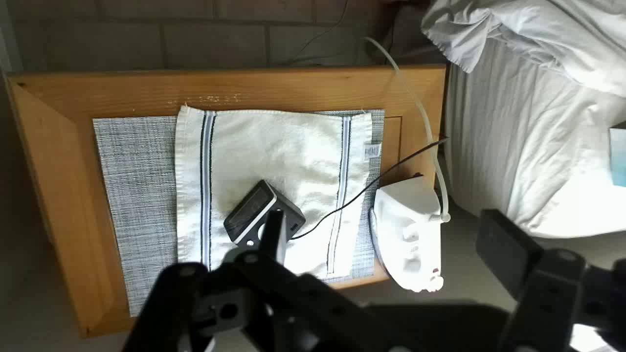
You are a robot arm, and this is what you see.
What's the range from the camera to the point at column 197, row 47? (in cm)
approximately 105.9 cm

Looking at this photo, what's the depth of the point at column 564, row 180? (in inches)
approximately 29.8 in

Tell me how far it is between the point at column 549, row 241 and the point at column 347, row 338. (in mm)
approximately 959 mm

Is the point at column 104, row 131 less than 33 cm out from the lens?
no

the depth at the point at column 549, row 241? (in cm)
approximately 85.1 cm

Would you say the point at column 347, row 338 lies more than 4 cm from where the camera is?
yes

